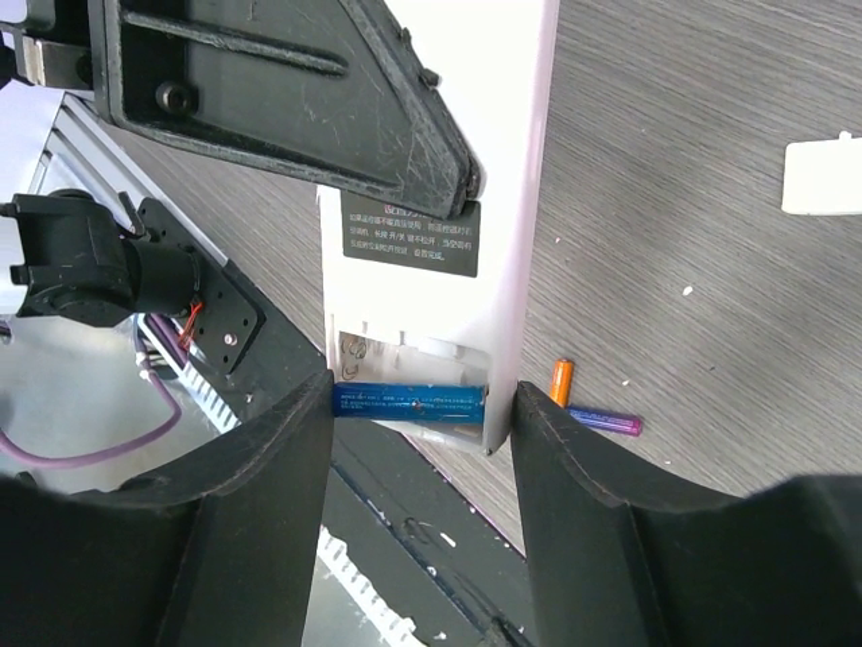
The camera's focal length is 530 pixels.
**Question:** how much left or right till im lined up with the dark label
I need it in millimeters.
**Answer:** 7 left

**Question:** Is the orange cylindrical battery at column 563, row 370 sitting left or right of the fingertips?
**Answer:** right

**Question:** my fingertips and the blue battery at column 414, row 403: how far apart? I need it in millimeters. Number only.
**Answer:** 17

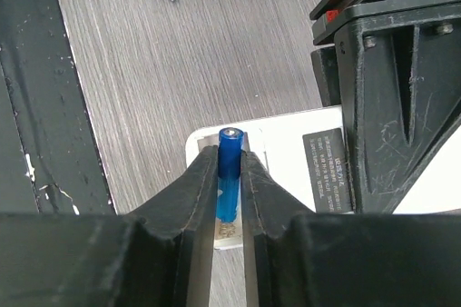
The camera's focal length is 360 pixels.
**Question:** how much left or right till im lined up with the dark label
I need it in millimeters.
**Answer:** 42 right

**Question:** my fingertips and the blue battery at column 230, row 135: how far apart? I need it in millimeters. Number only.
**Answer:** 16

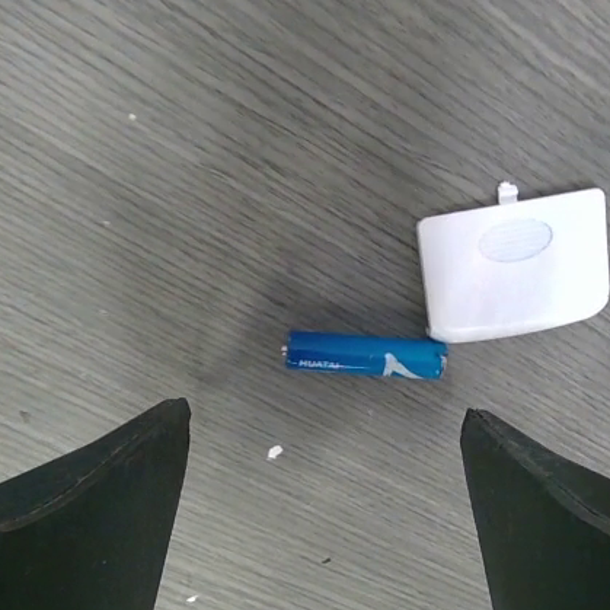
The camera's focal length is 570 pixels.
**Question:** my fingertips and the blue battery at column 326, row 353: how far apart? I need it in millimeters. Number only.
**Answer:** 17

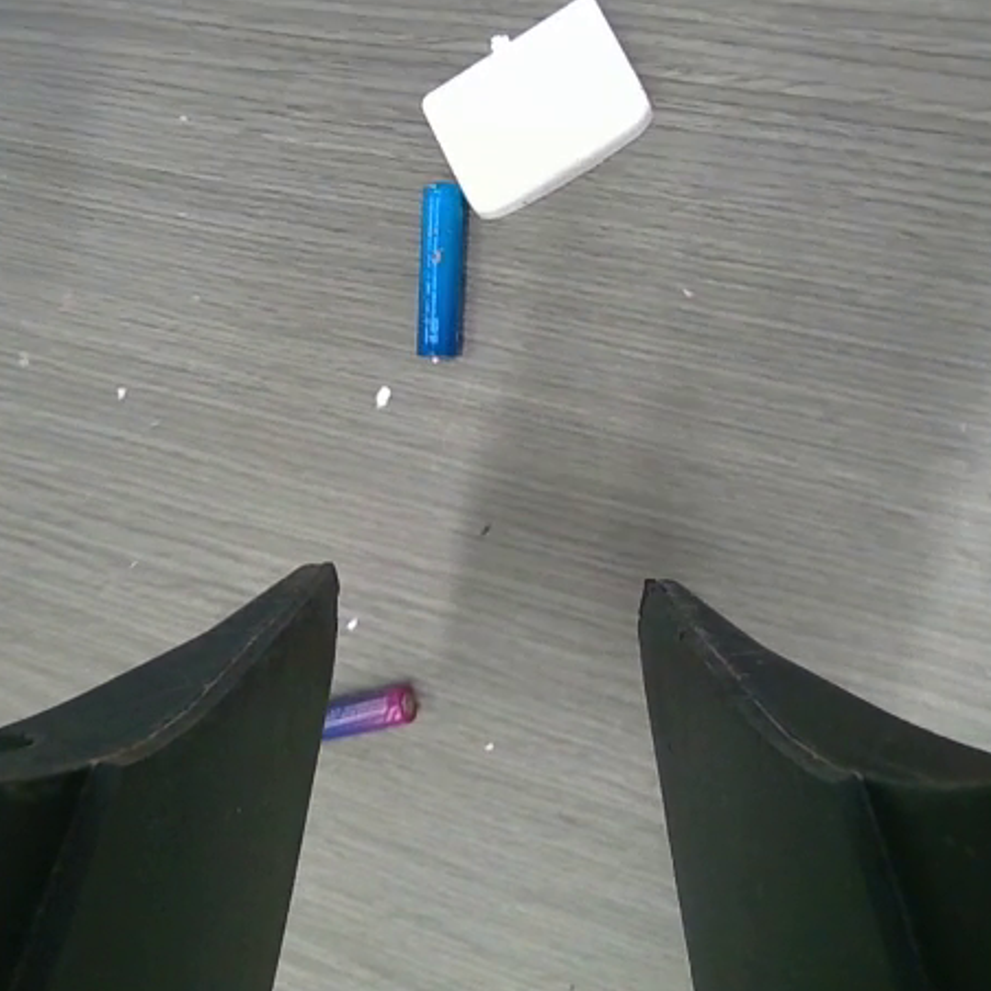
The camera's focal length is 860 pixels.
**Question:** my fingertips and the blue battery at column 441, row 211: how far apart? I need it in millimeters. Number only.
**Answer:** 108

